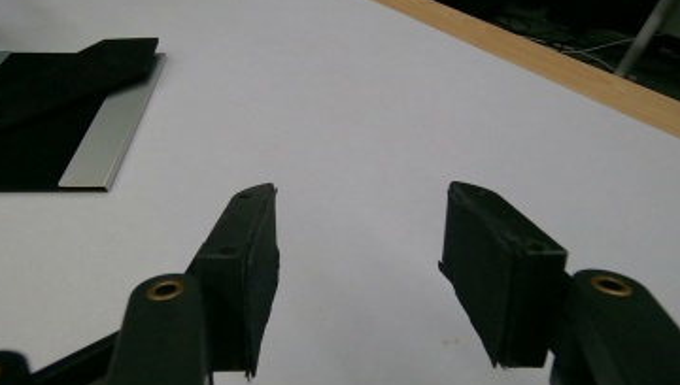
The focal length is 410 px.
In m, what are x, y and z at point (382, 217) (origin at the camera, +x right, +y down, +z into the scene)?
(0.025, 0.015, 0.248)

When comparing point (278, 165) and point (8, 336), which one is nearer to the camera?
point (8, 336)

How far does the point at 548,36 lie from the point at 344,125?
1.92 metres

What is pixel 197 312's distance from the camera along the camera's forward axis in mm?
62

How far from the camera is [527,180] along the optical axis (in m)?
0.28

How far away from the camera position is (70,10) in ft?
1.30

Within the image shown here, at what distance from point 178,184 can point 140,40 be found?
0.17m

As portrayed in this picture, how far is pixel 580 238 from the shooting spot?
0.25m

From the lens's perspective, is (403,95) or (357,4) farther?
(357,4)

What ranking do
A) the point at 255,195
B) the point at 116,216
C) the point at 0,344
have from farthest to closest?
1. the point at 116,216
2. the point at 0,344
3. the point at 255,195

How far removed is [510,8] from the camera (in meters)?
2.02

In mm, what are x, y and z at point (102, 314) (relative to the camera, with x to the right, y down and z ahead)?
(-117, 60, 198)

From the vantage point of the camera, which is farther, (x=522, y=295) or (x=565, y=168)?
(x=565, y=168)

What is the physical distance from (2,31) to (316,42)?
29.0 cm

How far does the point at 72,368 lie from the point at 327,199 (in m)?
0.20

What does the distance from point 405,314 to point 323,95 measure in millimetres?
188

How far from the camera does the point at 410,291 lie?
0.714ft

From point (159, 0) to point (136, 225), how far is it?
0.973 feet

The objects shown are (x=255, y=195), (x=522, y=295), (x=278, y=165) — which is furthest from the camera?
(x=278, y=165)

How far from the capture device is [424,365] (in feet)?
0.63

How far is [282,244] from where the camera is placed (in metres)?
0.23

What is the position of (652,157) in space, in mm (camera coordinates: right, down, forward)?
(227, -26, 303)

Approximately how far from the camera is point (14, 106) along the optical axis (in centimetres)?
28.6
